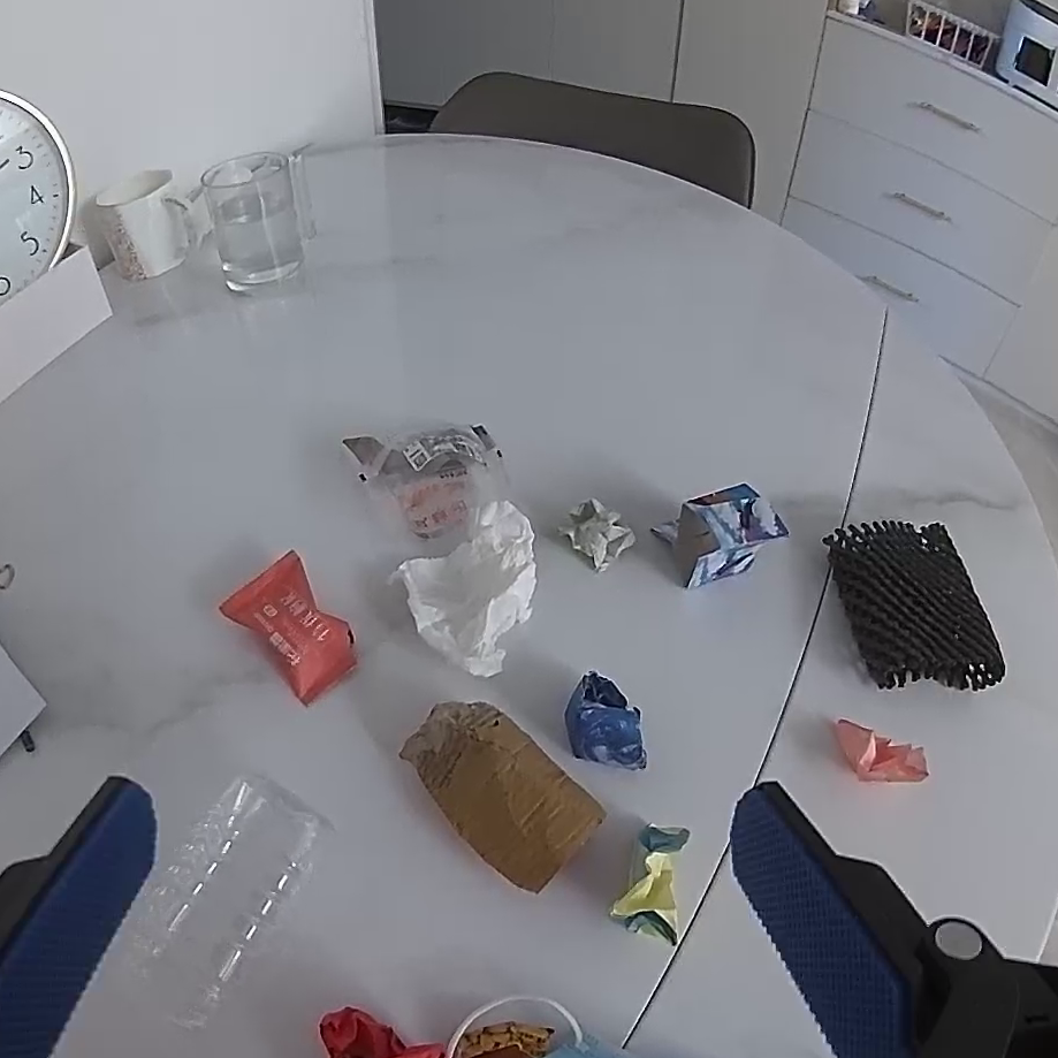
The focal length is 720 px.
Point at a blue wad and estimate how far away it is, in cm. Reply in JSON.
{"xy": [601, 717], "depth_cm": 34.4}
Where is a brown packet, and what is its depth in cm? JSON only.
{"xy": [497, 812], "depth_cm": 31.7}
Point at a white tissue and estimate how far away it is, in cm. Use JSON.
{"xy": [473, 599], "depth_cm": 41.4}
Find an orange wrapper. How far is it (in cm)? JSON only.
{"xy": [290, 629], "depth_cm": 39.0}
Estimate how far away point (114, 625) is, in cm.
42.1
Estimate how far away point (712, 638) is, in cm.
40.4
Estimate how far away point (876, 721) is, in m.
0.37
